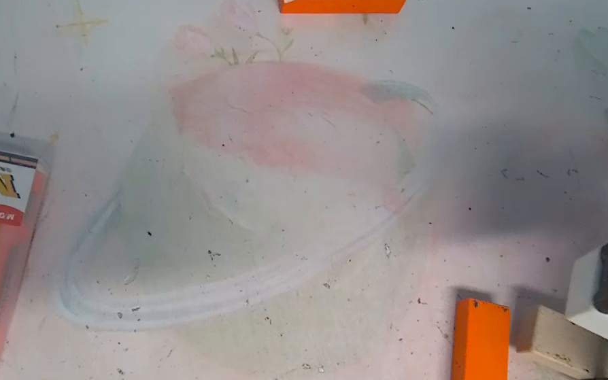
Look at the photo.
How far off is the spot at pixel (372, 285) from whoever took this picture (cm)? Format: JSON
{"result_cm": 28.6}
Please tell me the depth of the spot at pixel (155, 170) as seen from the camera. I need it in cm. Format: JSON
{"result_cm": 27.8}
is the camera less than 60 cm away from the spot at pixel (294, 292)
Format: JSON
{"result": true}
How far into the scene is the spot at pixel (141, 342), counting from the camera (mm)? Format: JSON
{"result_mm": 242}
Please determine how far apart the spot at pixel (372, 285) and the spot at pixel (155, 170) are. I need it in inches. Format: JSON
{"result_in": 5.9}
